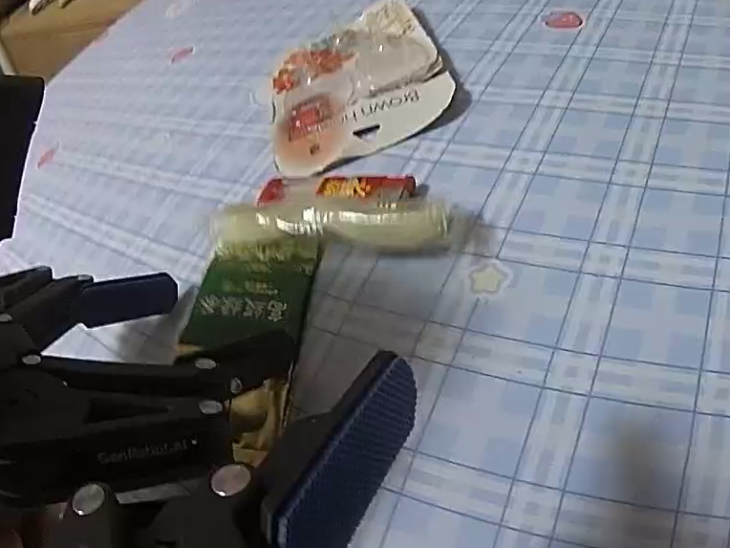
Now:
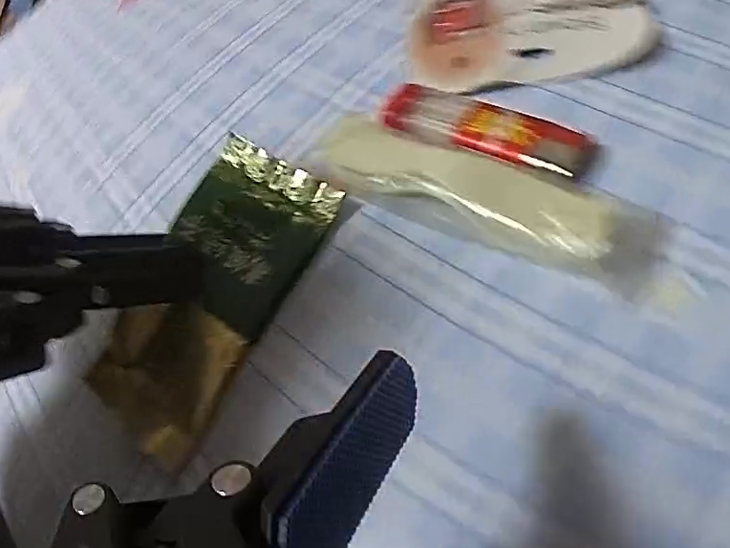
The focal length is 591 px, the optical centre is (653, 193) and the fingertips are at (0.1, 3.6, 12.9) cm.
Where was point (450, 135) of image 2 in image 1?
[308, 205]
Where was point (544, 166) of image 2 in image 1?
[379, 209]
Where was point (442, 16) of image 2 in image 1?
[298, 117]
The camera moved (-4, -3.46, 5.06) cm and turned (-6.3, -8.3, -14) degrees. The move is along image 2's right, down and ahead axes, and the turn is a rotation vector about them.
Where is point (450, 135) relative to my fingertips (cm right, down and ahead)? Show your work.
In image 1: (308, 205)
Lens distortion: too large to triangulate
Depth by eye ~ 20.5 cm
Right of the camera ~ -7.4 cm
Down from the camera ~ -2.1 cm
From the fingertips = (right, down, depth) - fingertips = (-7.4, -2.1, 20.5) - (0.1, 3.6, 12.9) = (-7.5, -5.7, 7.6) cm
Would the fingertips close on that exact spot? no
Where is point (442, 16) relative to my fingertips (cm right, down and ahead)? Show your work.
In image 1: (298, 117)
Lens distortion: too large to triangulate
Depth by eye ~ 25.5 cm
Right of the camera ~ -9.8 cm
Down from the camera ~ -8.3 cm
From the fingertips = (right, down, depth) - fingertips = (-9.8, -8.3, 25.5) - (0.1, 3.6, 12.9) = (-9.9, -11.9, 12.6) cm
Would the fingertips close on that exact spot? no
